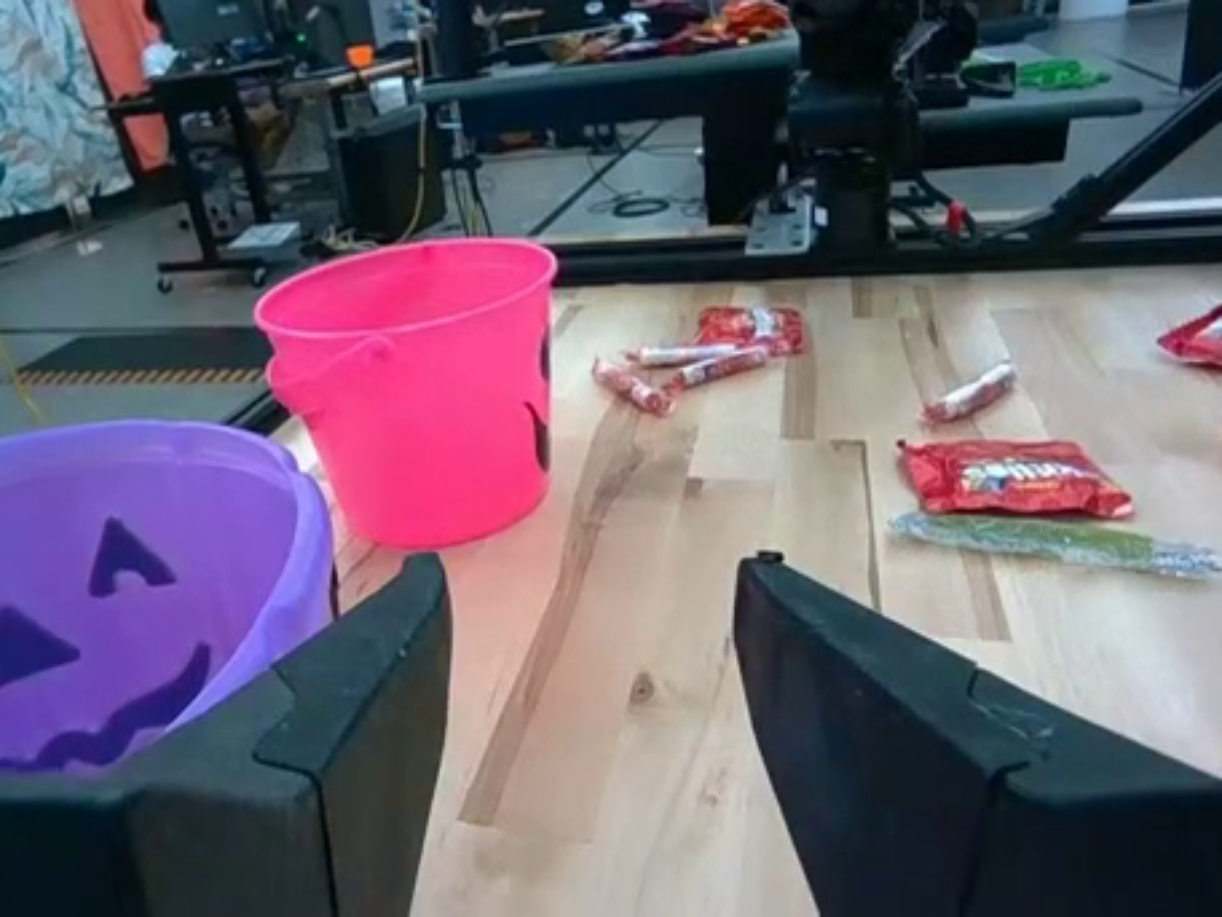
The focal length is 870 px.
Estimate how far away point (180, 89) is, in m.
4.00
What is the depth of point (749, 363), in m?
0.55
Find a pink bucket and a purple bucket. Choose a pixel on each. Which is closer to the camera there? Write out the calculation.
Pink bucket: pixel (459, 433), depth ≈ 38.5 cm
Purple bucket: pixel (6, 607), depth ≈ 25.6 cm
Compare the depths: 25.6 < 38.5
Closer: purple bucket
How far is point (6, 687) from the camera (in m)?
0.26
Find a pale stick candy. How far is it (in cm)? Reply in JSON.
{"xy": [1078, 542], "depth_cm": 35.4}
